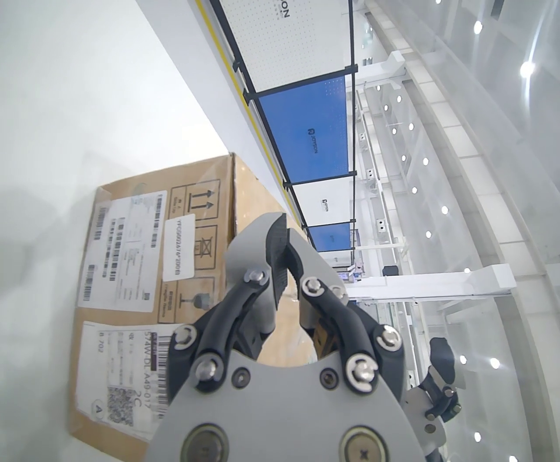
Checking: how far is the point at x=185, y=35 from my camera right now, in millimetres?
About 1341 mm.
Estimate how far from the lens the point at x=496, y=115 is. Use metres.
About 3.747 m from the camera.
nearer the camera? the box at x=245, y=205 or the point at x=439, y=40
The box at x=245, y=205 is nearer the lens.
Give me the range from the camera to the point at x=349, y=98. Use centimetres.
Somewhere near 230.6 cm.
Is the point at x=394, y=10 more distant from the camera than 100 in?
Yep.
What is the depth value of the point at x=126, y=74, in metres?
0.249 m.
